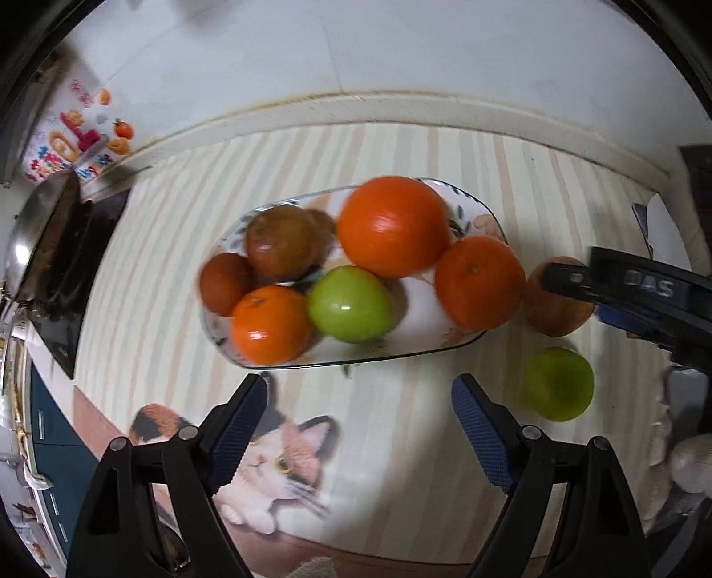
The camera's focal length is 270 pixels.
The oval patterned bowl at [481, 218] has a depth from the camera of 0.214 meters.
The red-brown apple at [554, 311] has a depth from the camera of 0.161 meters.
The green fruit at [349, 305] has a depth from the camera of 0.174 meters.
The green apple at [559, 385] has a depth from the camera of 0.145 meters.
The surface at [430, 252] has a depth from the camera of 0.175 meters.
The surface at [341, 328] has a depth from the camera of 0.180 meters.
